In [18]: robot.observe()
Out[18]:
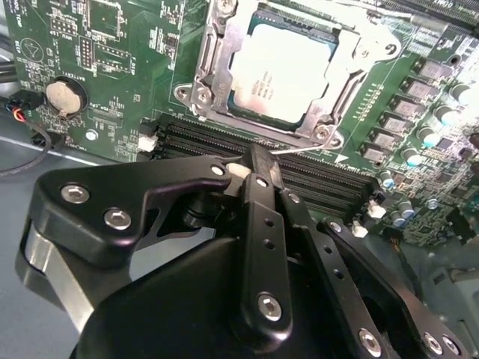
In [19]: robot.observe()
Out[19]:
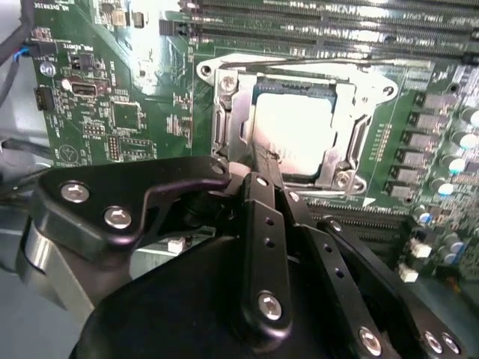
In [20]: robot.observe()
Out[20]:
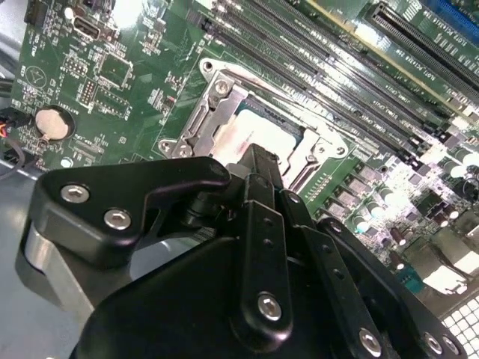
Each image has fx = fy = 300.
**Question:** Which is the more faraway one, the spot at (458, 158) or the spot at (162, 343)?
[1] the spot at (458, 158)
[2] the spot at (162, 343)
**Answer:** 1

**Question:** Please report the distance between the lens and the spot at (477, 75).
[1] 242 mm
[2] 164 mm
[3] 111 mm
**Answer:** 2

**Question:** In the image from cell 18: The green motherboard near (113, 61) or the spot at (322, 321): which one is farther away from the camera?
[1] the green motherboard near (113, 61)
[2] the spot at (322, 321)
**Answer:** 1

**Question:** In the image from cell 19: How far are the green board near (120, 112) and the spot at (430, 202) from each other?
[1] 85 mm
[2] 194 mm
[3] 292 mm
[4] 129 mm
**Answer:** 2

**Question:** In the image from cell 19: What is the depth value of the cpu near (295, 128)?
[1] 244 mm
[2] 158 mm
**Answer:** 2

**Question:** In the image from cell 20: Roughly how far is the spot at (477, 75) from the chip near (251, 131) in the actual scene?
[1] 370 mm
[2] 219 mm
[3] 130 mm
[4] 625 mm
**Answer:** 3

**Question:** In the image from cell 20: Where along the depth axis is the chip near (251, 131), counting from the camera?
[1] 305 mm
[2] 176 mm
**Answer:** 2

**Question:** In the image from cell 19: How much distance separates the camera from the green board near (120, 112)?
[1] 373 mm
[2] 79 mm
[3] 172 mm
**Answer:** 3

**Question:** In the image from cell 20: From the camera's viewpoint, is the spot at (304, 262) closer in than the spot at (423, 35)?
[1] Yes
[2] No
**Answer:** 1

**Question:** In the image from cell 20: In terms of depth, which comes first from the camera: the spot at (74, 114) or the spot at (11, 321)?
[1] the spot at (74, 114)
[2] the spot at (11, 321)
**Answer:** 1

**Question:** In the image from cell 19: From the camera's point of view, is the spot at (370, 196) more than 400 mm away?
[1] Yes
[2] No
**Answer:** 2

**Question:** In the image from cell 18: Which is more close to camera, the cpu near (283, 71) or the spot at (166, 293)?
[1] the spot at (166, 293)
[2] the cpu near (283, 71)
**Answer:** 1

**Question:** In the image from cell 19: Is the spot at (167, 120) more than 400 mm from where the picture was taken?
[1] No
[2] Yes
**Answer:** 1

